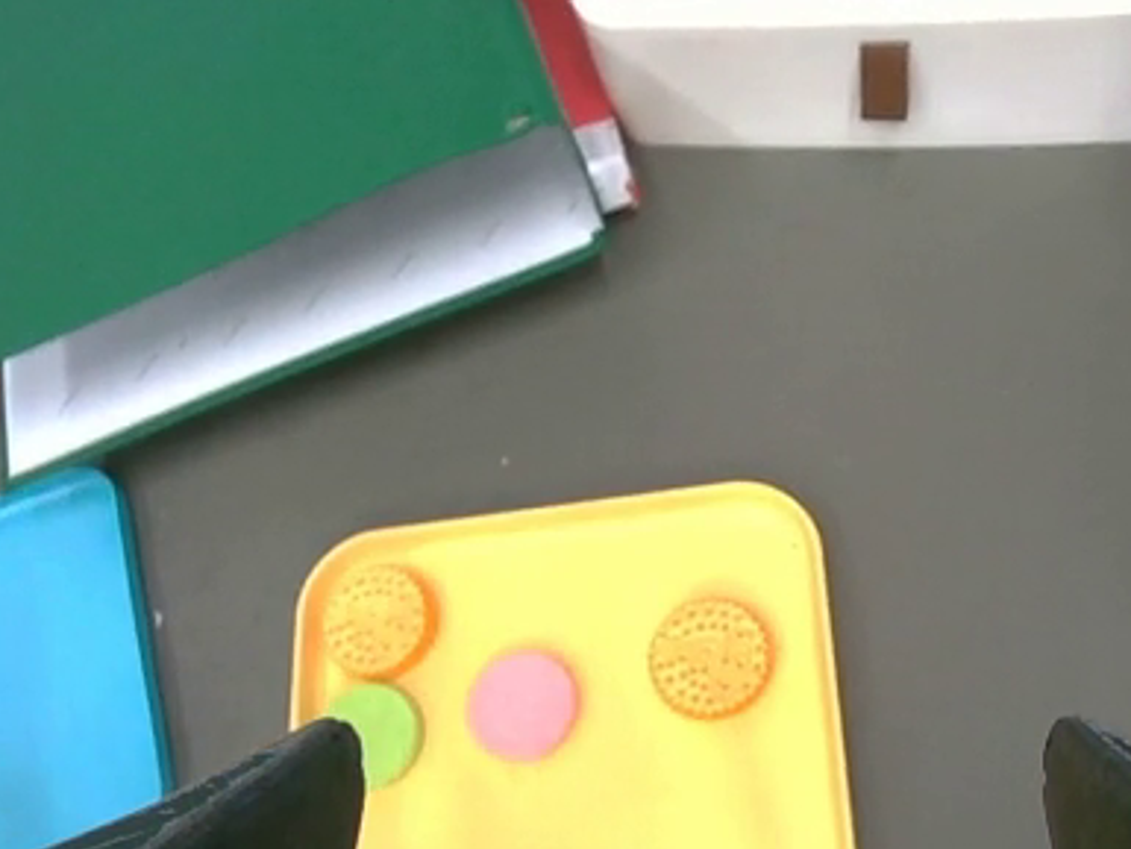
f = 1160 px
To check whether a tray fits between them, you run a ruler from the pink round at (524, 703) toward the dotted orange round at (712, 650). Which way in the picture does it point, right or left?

Right.

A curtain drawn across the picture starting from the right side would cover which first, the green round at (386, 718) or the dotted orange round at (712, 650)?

The dotted orange round.

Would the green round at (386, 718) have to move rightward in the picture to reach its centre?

Yes.

